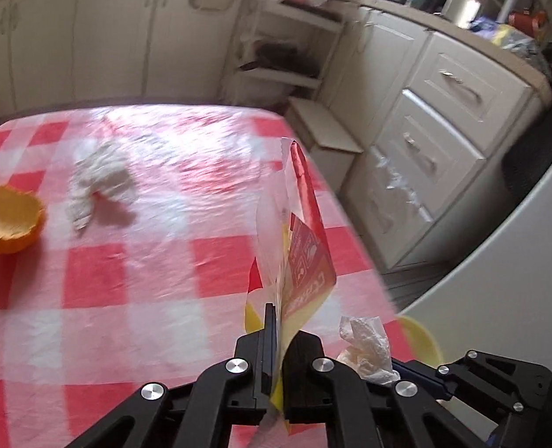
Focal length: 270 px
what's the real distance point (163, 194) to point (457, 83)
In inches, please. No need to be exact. 27
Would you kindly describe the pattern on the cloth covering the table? It has a checked pattern in red, pink and white.
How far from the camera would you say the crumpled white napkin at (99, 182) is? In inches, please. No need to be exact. 8
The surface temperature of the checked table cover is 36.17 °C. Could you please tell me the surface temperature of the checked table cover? 36.17 °C
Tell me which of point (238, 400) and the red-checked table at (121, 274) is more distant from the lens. red-checked table at (121, 274)
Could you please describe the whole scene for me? A black gripper reaches in from the bottom of the view and holds a thin, shiny piece of wrapper-like material above a table with a red and white checked cover. Crumpled whitish pieces lie on the table, and part of an orange object shows at the left edge. Pale cabinets and drawers stand in the background.
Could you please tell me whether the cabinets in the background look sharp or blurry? Somewhat blurry
